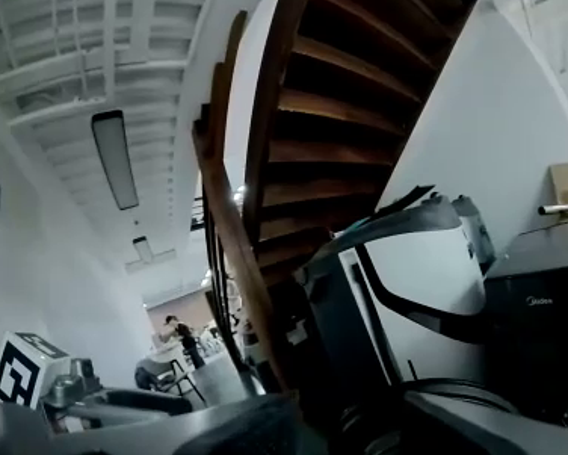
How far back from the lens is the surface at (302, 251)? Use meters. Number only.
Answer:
1.90
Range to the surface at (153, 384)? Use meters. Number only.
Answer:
2.20
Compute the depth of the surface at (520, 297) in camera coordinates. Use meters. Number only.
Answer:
0.25
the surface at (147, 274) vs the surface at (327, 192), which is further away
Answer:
surface at (147, 274)
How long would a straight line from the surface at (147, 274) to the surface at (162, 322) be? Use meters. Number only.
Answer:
1.01
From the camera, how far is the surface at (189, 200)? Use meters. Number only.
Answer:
3.26
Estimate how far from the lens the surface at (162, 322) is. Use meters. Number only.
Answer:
4.36
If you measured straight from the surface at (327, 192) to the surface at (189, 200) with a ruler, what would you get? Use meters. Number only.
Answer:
2.27
